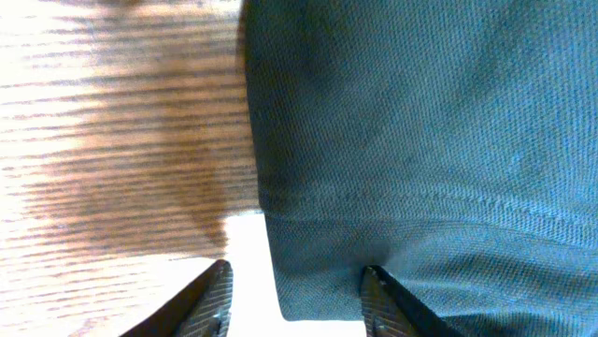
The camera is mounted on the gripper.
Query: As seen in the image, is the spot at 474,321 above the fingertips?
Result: No
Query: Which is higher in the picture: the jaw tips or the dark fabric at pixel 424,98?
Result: The dark fabric at pixel 424,98
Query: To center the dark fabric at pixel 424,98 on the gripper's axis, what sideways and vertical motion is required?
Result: 1.3 inches to the right / 2.1 inches up
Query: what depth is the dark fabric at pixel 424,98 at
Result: Roughly 3.1 inches
